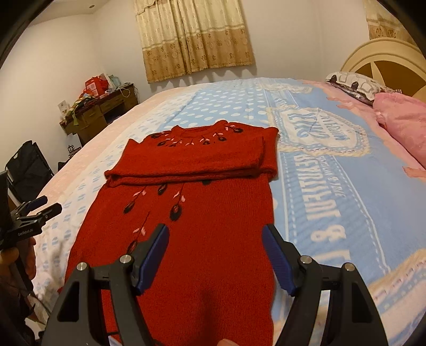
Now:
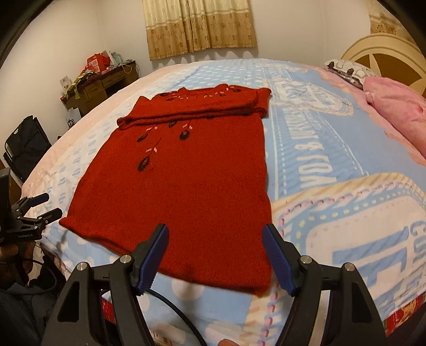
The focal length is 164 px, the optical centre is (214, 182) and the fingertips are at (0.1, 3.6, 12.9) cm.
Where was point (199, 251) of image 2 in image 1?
out of view
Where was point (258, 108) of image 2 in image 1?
[265, 169]
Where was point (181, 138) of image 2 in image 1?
[171, 216]
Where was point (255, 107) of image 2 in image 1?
[262, 167]
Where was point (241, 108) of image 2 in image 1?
[244, 169]
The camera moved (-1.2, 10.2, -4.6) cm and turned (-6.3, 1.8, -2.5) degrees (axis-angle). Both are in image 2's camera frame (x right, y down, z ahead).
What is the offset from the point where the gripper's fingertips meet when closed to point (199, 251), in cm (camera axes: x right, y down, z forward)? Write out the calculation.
Same point in image 1: out of view, so can't triangulate
Depth by eye ≈ 14.4 cm
Right of the camera ≈ -1.5 cm
Down from the camera ≈ 6.4 cm
Offset = (right, down, depth) - fingertips = (-1.5, 6.4, 14.4) - (0.1, 3.6, 12.9) = (-1.6, 2.8, 1.5) cm
Would the fingertips close on that exact spot? no
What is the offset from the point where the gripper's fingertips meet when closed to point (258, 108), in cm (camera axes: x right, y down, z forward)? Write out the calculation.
Same point in image 1: (265, 169)
Lens distortion: too large to triangulate
Depth by eye ≈ 29.8 cm
Right of the camera ≈ 8.8 cm
Down from the camera ≈ -14.9 cm
Offset = (right, down, depth) - fingertips = (8.8, -14.9, 29.8) - (0.1, 3.6, 12.9) = (8.7, -18.5, 16.9) cm
Would the fingertips close on that exact spot? no
